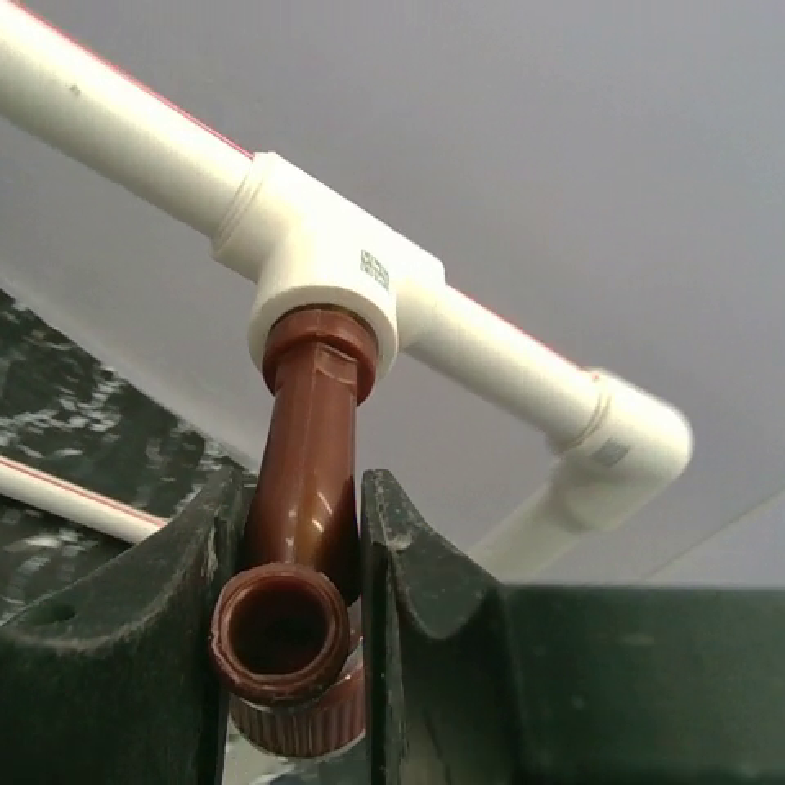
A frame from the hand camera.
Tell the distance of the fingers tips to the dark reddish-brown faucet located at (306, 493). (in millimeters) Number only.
21
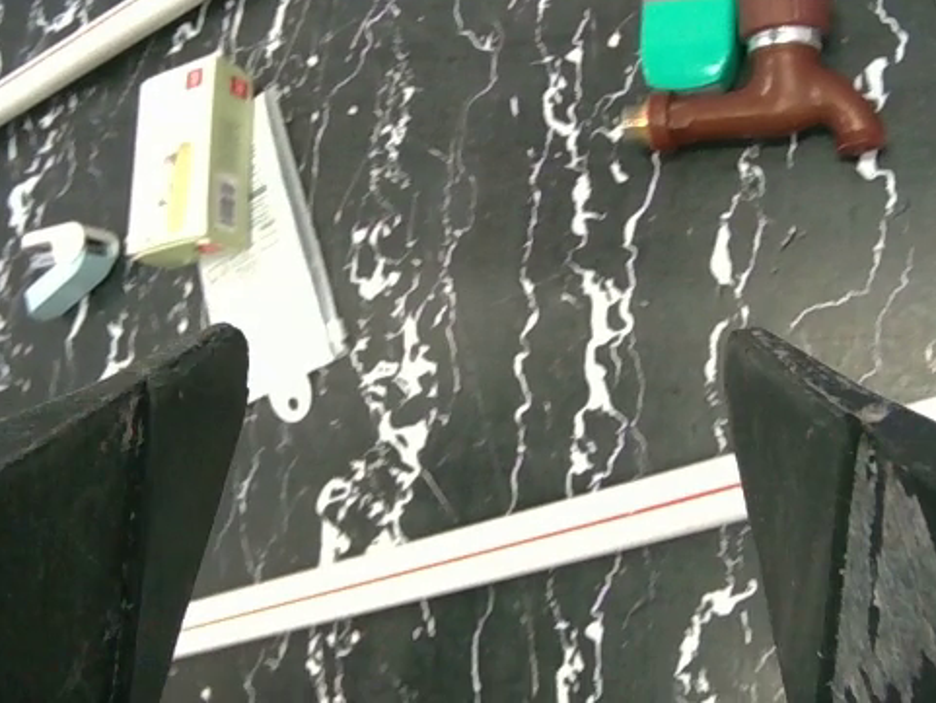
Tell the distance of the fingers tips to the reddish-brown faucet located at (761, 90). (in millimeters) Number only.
240
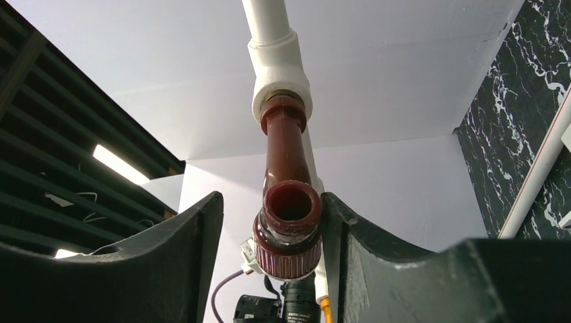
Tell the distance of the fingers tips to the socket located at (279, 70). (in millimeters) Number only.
81
